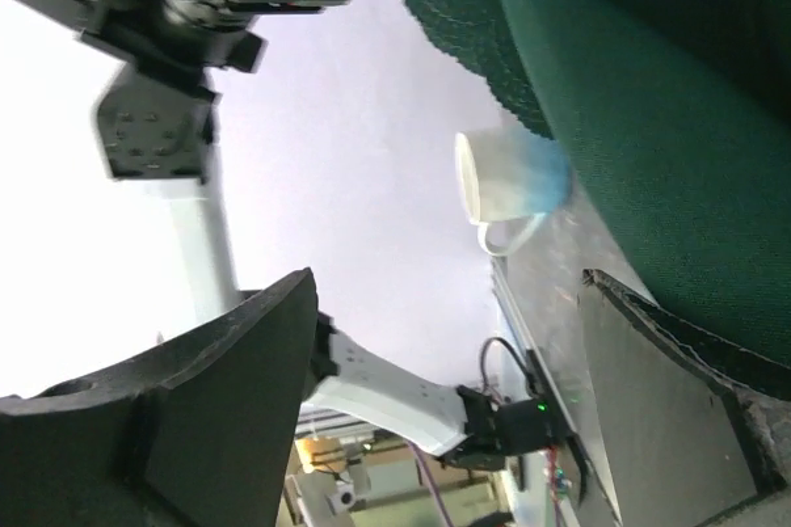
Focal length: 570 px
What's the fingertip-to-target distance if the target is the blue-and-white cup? Close to 0.360 metres.
